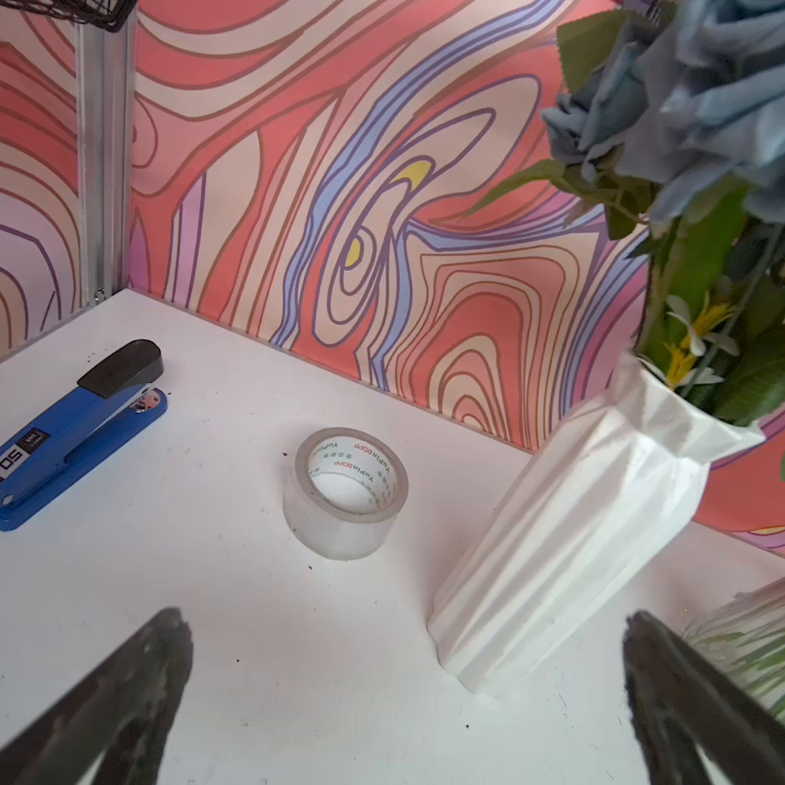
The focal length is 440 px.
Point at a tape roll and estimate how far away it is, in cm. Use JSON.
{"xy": [331, 467], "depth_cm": 40.5}
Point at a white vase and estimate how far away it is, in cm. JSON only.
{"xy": [602, 500], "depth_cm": 20.5}
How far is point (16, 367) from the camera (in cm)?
36.9
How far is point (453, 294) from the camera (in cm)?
51.7
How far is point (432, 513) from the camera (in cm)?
42.2
